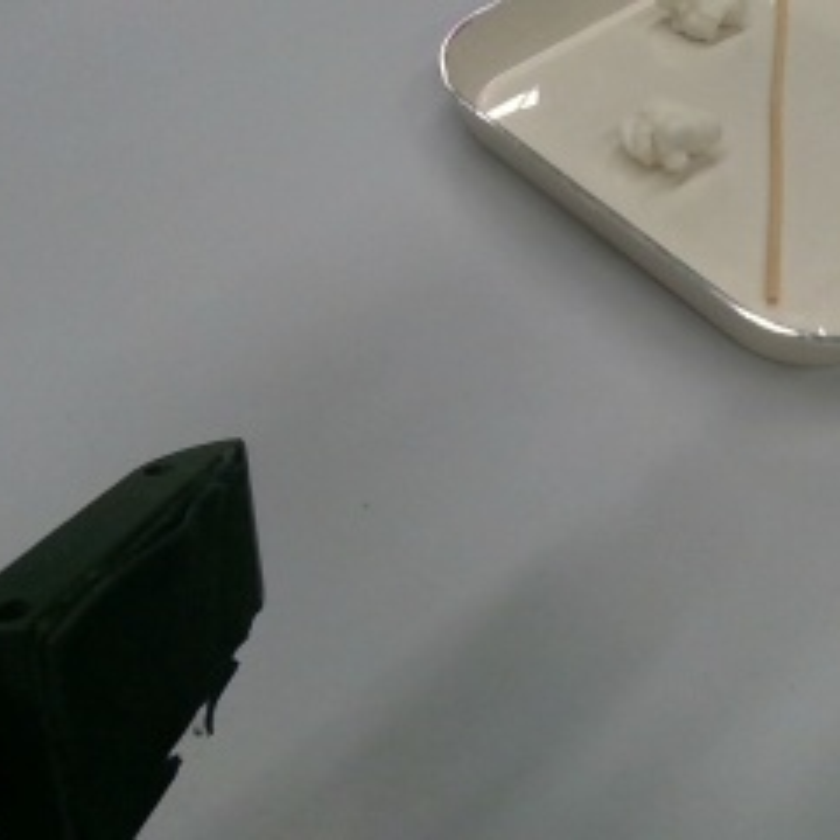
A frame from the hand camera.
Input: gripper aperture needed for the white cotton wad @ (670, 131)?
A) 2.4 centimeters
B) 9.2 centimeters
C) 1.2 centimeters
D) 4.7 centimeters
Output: A)
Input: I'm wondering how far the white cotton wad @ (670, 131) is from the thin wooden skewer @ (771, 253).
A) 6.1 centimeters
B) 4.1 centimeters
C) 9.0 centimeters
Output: B)
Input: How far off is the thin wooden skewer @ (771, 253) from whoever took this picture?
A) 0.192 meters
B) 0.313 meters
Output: A)
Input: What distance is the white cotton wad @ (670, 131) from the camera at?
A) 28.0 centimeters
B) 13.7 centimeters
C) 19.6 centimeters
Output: C)
